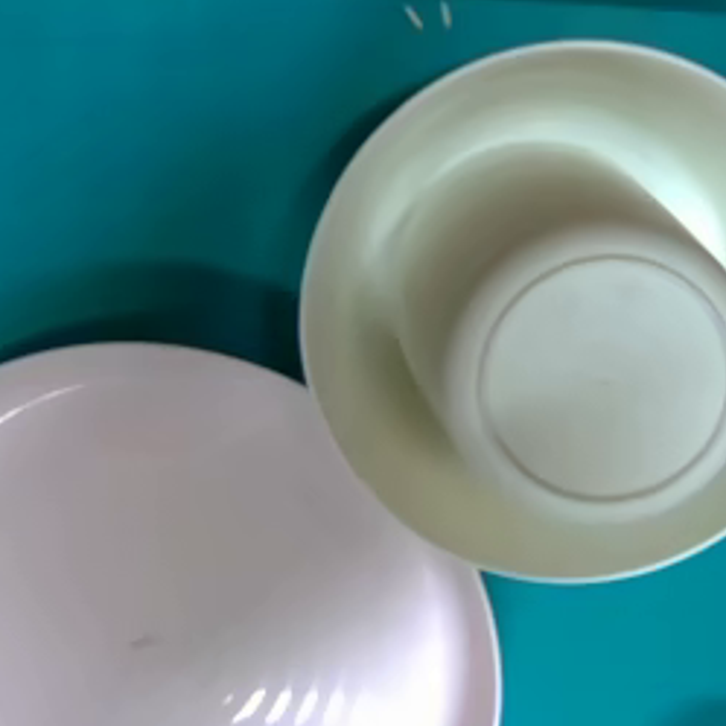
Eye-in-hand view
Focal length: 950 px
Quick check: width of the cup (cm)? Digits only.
5.4
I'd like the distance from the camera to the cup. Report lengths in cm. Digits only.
16.1
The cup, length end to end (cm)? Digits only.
8.1
